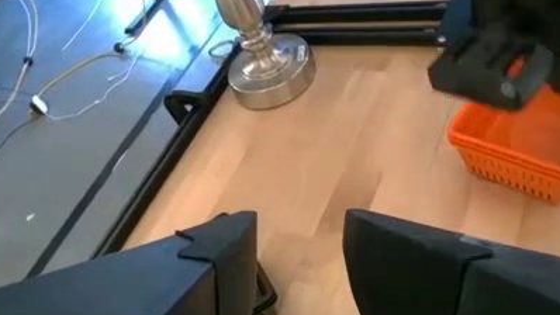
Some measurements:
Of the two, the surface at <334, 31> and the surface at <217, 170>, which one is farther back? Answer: surface at <334, 31>
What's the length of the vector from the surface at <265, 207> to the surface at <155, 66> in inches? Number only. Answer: 88.7
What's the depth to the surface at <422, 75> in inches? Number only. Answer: 25.0
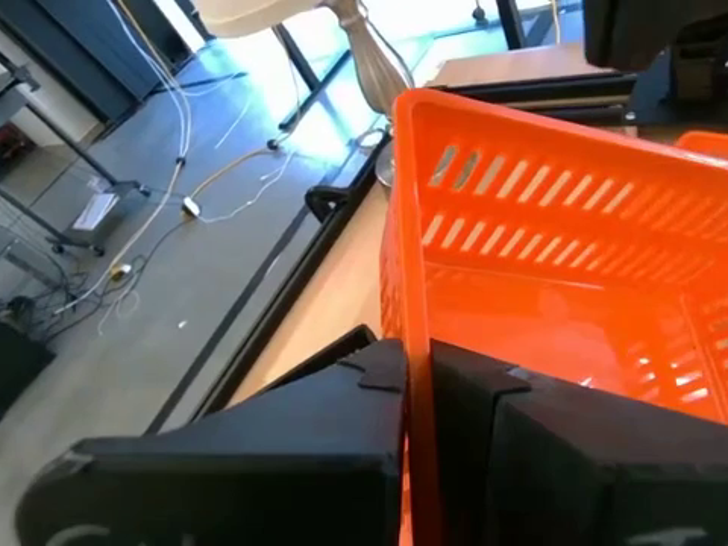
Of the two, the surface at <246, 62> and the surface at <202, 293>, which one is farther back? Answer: surface at <246, 62>
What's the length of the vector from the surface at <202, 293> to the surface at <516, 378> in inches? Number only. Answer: 93.1
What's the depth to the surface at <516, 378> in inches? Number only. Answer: 2.8
